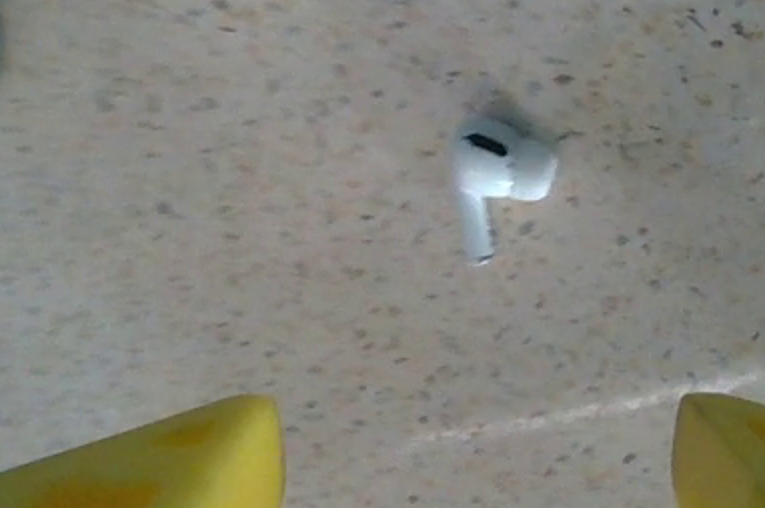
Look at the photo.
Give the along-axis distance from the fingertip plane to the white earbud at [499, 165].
70 millimetres forward.
